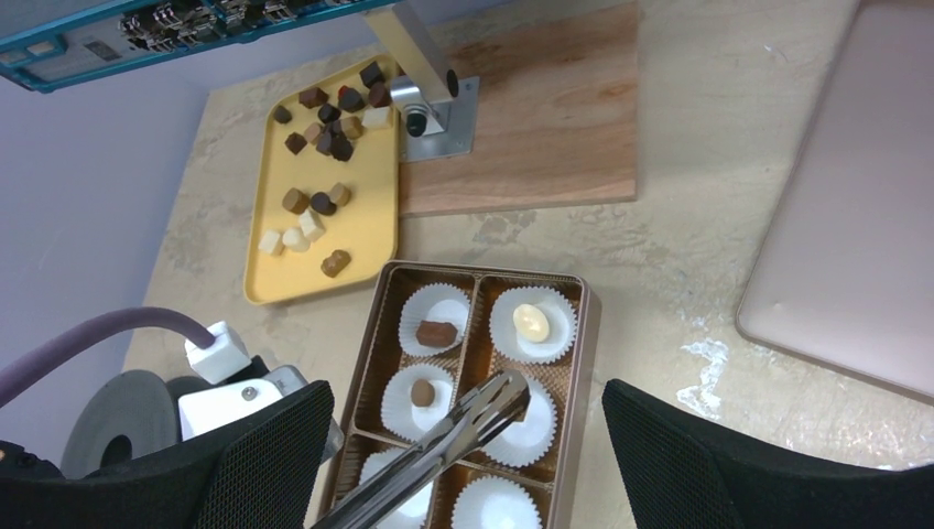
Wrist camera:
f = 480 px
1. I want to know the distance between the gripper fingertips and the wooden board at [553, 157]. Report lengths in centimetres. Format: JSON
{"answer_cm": 36.7}
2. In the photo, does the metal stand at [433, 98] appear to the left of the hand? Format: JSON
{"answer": true}
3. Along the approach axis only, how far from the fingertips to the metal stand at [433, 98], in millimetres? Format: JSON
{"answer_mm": 393}
